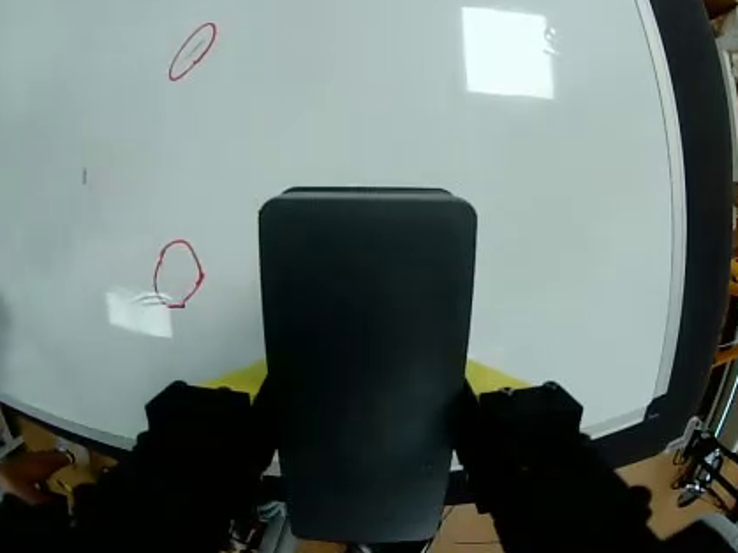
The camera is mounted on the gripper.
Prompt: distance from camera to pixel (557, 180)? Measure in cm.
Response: Around 20.5 centimeters.

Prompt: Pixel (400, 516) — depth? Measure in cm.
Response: It's roughly 9.8 centimeters from the lens.

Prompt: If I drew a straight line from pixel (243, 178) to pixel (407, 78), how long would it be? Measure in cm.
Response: The distance is about 11.6 centimeters.

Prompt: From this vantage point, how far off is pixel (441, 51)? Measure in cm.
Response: Pixel (441, 51) sits about 19.0 centimeters away.

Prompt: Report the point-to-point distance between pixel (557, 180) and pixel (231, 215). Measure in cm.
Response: The distance is about 20.4 centimeters.

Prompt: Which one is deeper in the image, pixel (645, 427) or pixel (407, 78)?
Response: My answer is pixel (645, 427).

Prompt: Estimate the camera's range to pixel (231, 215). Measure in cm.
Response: Around 21.6 centimeters.

